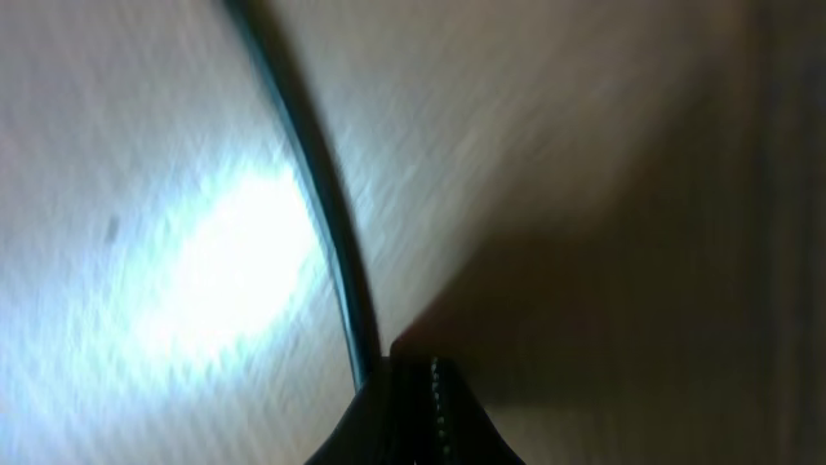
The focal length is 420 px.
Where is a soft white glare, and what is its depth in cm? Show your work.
Location: (236, 270)
Edge pixels: (184, 245), (290, 297)
Size in pixels = √((290 - 184)² + (297 - 245)²) = 118 px
Physical size ≈ 2.6 cm
Depth = focal length × physical size / size in pixels = 420 × 2.6 / 118 = 9.3 cm
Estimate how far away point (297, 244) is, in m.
0.090
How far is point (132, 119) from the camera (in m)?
0.086
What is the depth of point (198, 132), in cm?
8.5
